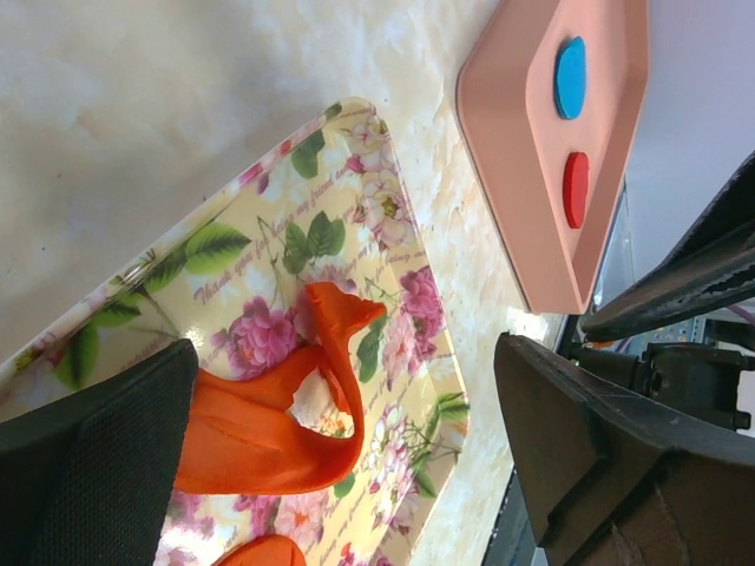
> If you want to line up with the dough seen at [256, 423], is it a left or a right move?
left
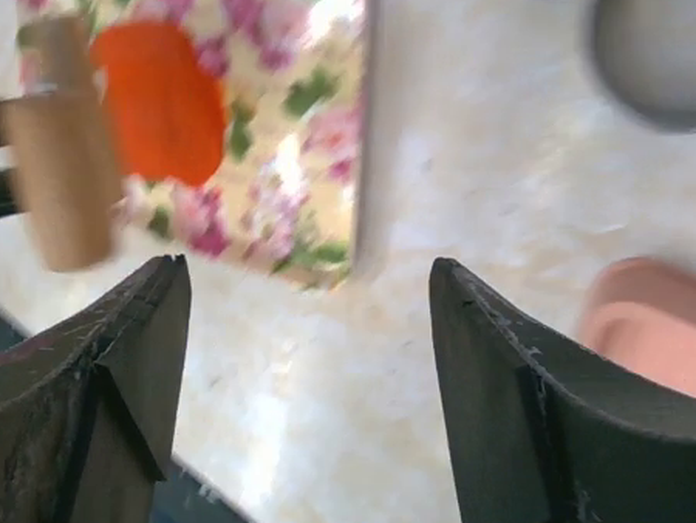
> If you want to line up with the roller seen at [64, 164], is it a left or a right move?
left
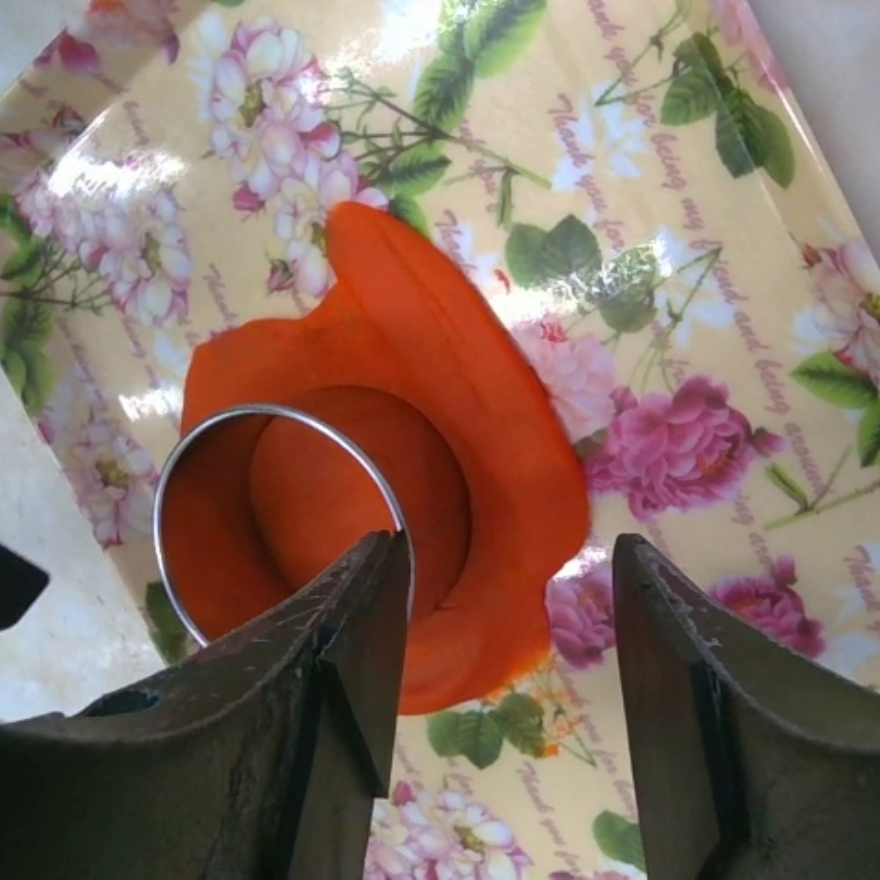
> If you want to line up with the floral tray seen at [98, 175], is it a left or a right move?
left
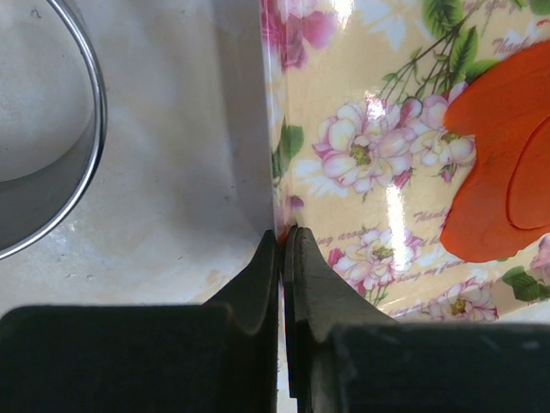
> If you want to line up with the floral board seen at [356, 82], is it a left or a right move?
right
